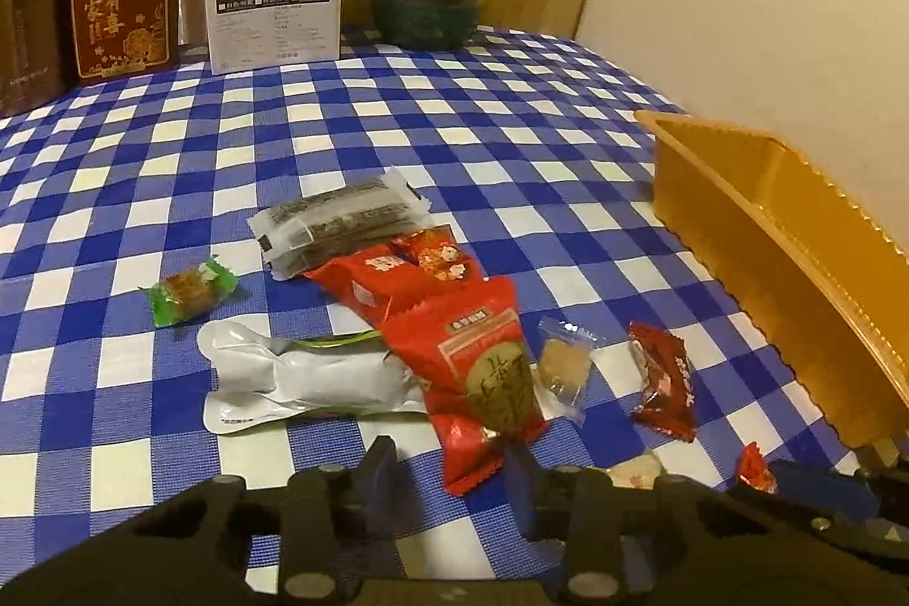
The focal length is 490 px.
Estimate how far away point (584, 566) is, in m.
0.064
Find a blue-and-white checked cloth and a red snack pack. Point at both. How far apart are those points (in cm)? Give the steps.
Blue-and-white checked cloth: pixel (74, 409), depth ≈ 15.2 cm
Red snack pack: pixel (462, 339), depth ≈ 15.2 cm
Difference across the image ≈ 16.0 cm
Depth difference = 15.2 − 15.2 = 0.0 cm
Total distance = √(difference across the image² + depth difference²) = √(16.0² + 0.0²) = 16.0 cm
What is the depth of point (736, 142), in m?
0.321
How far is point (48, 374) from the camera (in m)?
0.158
